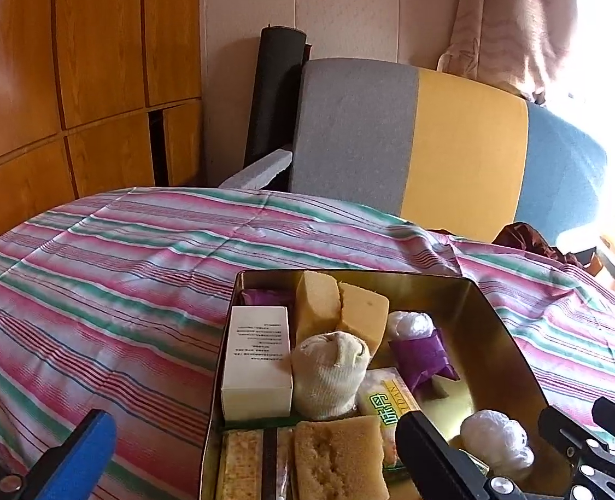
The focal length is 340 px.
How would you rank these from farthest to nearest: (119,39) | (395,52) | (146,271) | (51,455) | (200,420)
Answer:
(395,52) → (119,39) → (146,271) → (200,420) → (51,455)

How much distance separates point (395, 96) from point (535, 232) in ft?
1.878

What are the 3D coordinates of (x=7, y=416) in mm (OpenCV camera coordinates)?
(-282, 145, 193)

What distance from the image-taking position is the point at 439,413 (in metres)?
0.266

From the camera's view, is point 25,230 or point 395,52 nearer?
point 25,230

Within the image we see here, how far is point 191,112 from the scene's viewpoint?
1.264 m

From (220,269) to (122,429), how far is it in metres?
0.253

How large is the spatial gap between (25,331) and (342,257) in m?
0.439

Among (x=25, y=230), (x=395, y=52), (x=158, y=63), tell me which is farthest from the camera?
(x=395, y=52)

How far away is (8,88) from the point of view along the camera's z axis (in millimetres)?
486

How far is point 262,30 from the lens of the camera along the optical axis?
1.086m

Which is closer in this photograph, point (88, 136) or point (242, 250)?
point (242, 250)

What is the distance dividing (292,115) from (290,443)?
1.130 meters

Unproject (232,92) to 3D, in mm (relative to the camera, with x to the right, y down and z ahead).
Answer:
(-295, -696, 1326)

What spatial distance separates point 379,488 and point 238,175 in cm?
78.5

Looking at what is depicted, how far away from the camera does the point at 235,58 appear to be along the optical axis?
1.253m

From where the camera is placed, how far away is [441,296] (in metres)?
0.380

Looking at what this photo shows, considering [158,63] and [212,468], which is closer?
[212,468]

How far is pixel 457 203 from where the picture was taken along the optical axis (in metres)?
0.991

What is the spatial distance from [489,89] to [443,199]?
1.383 feet

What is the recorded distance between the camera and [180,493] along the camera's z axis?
17.9cm

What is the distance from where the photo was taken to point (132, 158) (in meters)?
1.005

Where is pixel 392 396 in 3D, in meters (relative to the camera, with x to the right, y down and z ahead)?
(0.073, 0.116, 0.251)
